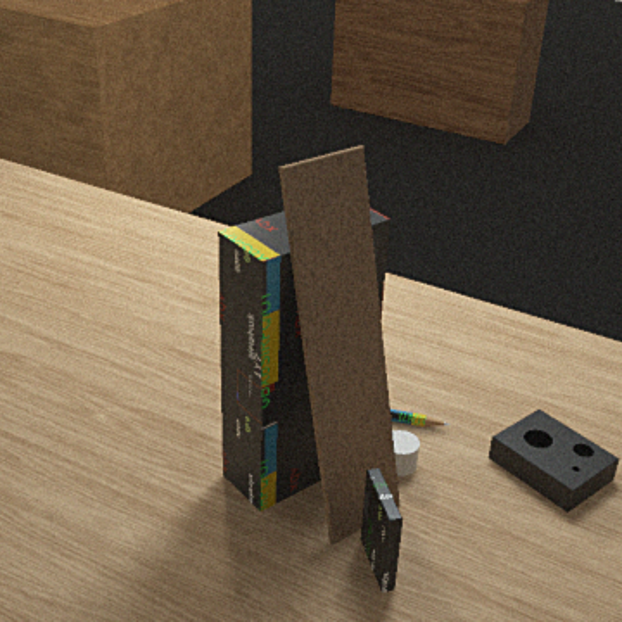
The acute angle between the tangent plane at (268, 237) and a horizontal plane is 0 deg.
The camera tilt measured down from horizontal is 32 deg.
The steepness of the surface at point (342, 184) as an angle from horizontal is 75 deg.
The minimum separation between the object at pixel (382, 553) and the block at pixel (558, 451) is 124 mm.
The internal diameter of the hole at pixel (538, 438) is 22 mm.
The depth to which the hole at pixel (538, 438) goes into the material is 12 mm.
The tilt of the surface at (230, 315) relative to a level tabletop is 90 deg.
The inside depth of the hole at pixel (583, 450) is 9 mm.
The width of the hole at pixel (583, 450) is 15 mm.
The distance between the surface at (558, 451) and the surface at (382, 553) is 175 mm.
